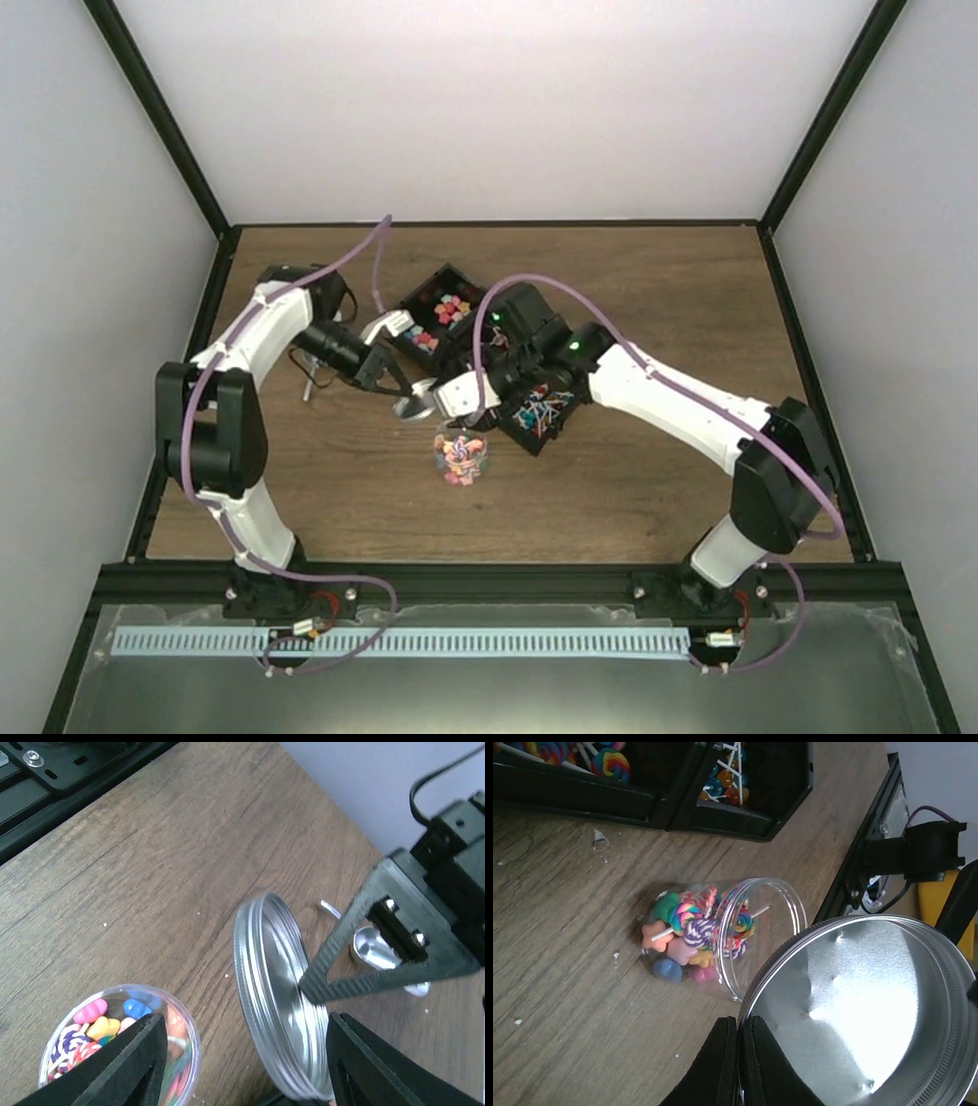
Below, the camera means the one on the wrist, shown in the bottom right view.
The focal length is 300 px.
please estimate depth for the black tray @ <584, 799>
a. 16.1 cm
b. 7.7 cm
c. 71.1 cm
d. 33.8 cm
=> a
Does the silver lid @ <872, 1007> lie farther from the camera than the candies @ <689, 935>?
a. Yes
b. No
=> b
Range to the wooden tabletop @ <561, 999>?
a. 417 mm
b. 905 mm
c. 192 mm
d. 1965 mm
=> c
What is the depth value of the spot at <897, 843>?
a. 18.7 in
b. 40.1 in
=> a
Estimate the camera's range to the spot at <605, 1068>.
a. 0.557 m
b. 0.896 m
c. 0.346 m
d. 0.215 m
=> d
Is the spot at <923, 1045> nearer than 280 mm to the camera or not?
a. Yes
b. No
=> a
